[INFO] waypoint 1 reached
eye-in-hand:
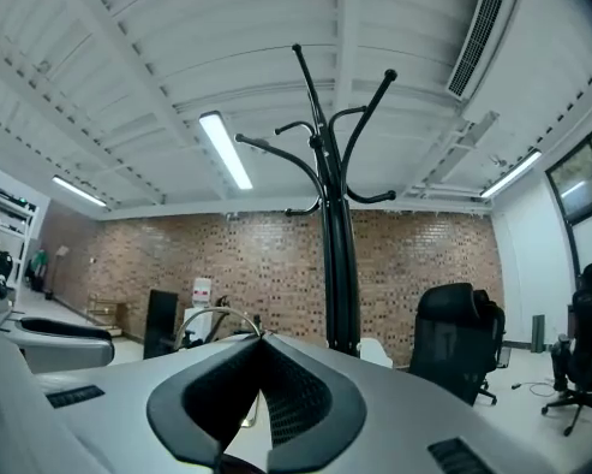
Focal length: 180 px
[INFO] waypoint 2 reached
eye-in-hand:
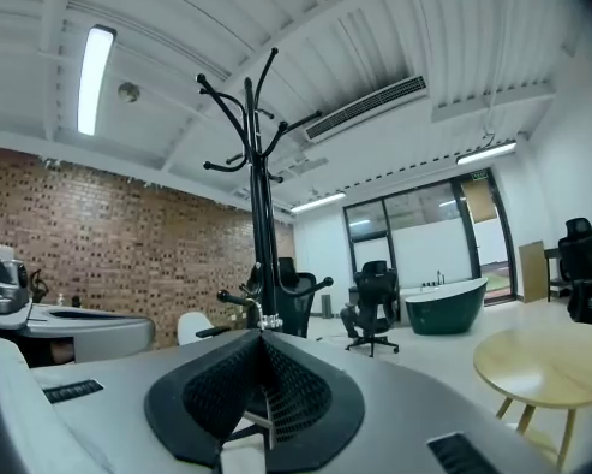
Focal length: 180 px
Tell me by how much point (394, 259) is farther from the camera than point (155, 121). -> 4.83 m.
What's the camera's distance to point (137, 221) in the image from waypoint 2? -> 3.58 m.
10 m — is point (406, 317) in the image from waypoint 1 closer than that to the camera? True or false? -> True.
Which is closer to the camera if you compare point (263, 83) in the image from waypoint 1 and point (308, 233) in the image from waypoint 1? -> Point (263, 83) in the image from waypoint 1.
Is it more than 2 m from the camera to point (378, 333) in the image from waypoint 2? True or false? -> True.
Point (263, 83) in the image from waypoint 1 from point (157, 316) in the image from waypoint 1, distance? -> 5.77 m.
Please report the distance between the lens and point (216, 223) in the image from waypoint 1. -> 5.67 m.
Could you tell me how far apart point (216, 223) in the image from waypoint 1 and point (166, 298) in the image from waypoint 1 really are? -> 2.87 m.
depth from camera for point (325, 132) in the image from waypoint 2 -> 3.93 m.
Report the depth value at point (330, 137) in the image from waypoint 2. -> 4.11 m.
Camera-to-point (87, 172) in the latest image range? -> 2.52 m.
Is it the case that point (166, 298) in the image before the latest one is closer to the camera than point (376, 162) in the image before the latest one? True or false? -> True.
